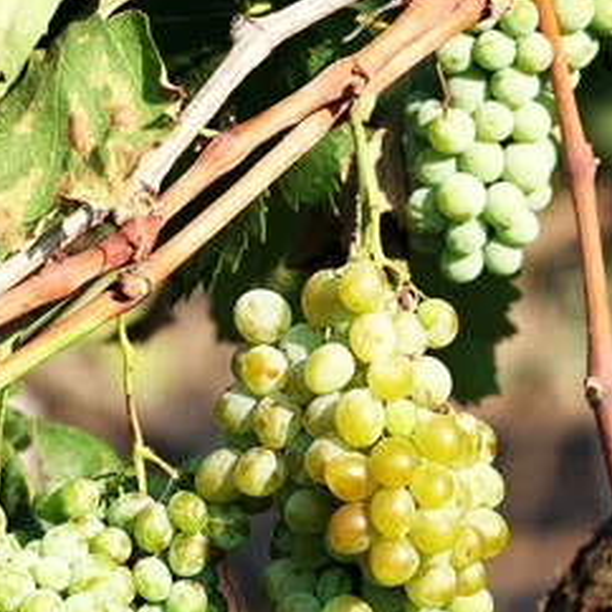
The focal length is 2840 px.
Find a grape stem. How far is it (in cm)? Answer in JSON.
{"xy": [135, 413], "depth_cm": 82.0}
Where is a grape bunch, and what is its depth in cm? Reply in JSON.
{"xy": [362, 608], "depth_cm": 81.1}
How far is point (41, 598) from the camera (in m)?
0.81
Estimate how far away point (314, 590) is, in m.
0.83
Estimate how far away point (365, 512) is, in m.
0.80
